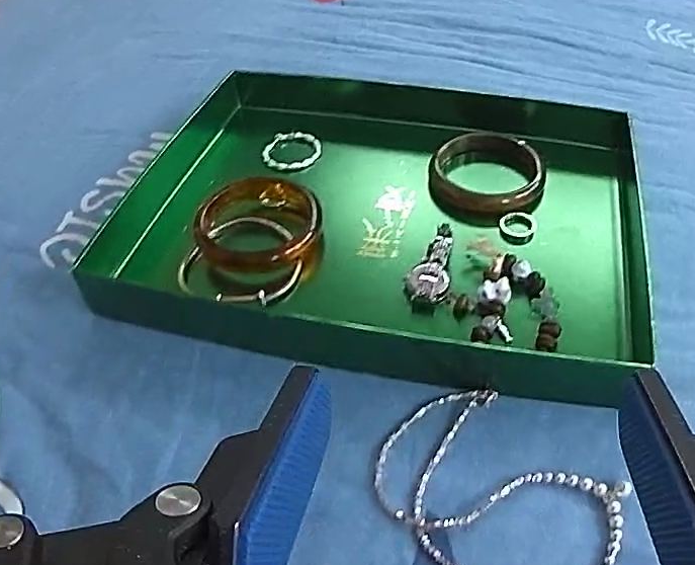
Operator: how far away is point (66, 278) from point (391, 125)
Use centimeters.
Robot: 25.2
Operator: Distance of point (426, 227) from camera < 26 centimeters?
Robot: No
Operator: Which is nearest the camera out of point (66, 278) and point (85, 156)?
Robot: point (66, 278)
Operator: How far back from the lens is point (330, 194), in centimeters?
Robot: 39.6
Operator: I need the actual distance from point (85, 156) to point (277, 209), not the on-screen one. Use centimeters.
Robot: 18.6
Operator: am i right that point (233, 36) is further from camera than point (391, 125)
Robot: Yes
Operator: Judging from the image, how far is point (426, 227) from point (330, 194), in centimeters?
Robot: 6.8
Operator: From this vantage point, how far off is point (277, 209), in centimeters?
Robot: 38.1
